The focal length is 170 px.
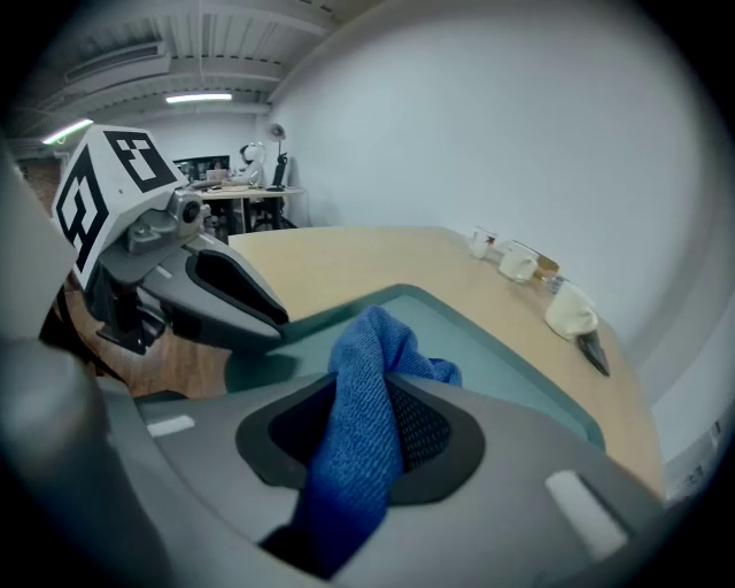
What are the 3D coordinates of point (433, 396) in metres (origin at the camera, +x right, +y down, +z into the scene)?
(0.029, 0.047, 0.065)

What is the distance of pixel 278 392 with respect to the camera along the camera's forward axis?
6.9 cm

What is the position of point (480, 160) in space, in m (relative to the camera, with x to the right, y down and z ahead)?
(0.559, -0.620, 0.632)

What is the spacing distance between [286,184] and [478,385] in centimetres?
312.2

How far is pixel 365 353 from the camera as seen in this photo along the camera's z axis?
4.09 inches

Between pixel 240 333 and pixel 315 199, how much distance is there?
6.893 ft

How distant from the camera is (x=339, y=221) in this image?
5.288 feet

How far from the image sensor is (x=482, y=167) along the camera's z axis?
636mm

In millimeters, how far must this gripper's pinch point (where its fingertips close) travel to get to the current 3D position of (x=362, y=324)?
31

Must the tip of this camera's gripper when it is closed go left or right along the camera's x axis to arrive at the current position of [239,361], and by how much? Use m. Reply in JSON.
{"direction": "left", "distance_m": 0.101}

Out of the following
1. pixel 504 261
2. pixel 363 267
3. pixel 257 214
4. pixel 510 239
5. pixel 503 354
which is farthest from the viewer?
pixel 257 214

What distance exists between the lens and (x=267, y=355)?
0.439ft

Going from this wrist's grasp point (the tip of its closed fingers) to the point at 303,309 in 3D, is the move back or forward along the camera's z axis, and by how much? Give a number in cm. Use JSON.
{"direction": "forward", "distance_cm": 8.3}

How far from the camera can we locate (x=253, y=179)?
4.021ft

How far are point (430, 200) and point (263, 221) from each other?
2.431m

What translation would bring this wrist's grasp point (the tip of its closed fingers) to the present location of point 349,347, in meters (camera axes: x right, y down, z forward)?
(-0.003, -0.016, -0.002)

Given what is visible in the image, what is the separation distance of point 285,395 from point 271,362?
77 mm

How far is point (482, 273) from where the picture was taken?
0.386 meters

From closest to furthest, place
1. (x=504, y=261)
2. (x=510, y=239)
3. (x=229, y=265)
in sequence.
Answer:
1. (x=229, y=265)
2. (x=504, y=261)
3. (x=510, y=239)

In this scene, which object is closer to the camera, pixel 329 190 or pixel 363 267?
pixel 363 267

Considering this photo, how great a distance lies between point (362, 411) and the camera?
0.239ft

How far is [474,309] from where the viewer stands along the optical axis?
24.8cm

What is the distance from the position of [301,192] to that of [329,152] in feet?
1.991

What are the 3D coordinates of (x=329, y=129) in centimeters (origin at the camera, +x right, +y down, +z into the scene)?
(-36.8, -162.0, 137.7)

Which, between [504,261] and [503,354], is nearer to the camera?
[503,354]

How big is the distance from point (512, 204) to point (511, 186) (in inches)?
3.33

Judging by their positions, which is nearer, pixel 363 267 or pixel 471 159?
pixel 363 267
